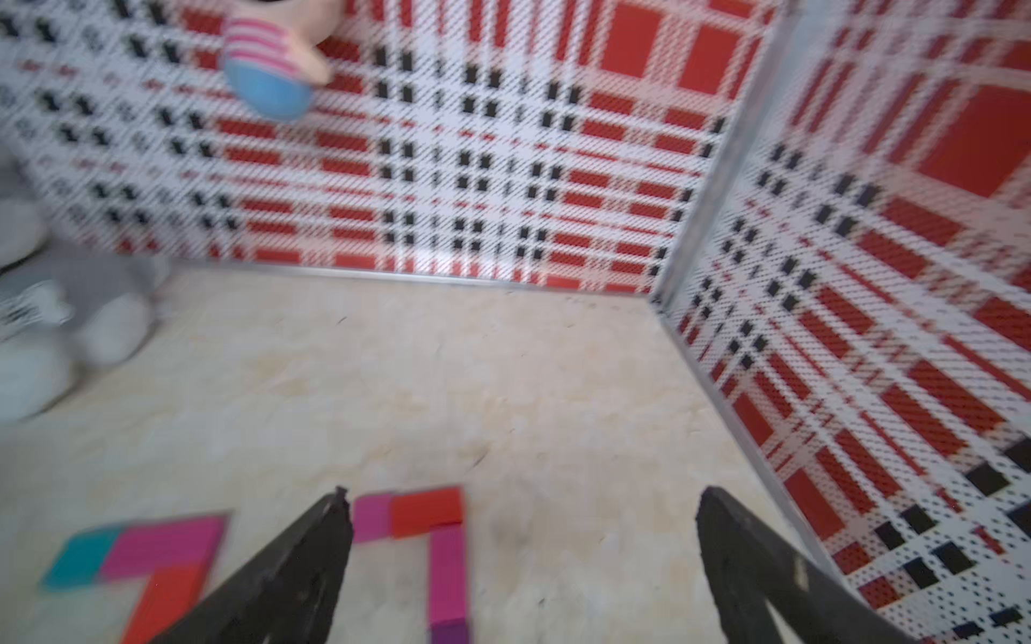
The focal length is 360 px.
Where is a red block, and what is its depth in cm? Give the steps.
Location: (424, 511)
Edge pixels: (391, 518), (462, 505)
Apparent span = sqrt((462 - 391)^2 + (518 - 505)^2) = 72 px
Actual span: about 6.1 cm
Depth = focal length * actual span / apparent span = 360 * 6.1 / 72 = 30.5 cm
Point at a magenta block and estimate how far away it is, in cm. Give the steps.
Location: (374, 504)
Edge pixels: (372, 494), (372, 540)
Apparent span = 540 - 494 = 46 px
Actual span: about 3.8 cm
Depth = focal length * actual span / apparent span = 360 * 3.8 / 46 = 29.7 cm
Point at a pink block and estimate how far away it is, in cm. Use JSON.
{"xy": [166, 544], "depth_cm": 26.8}
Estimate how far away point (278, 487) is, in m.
0.323
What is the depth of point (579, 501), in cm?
35.9
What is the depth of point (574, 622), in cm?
28.3
